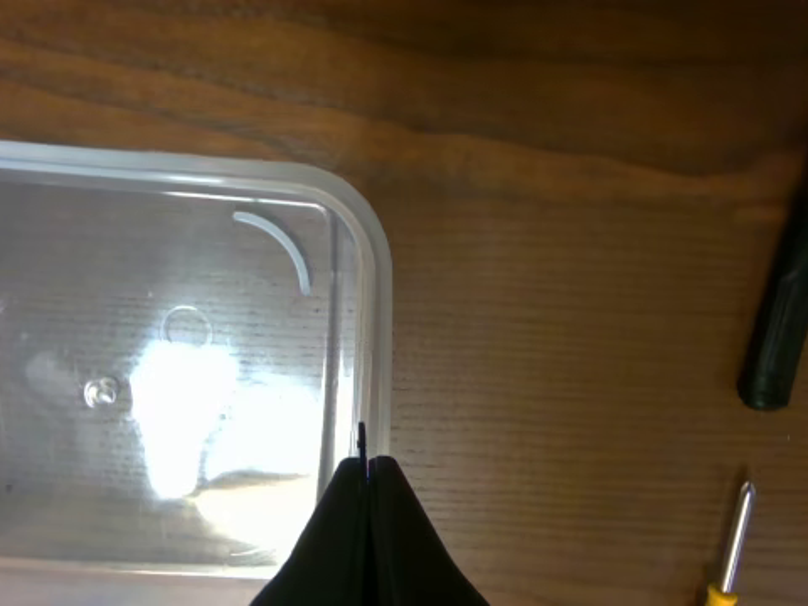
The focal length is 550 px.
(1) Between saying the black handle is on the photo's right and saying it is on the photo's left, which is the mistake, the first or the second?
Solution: the second
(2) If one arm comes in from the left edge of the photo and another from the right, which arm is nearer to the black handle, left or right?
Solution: right
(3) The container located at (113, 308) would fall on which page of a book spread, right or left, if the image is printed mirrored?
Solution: right
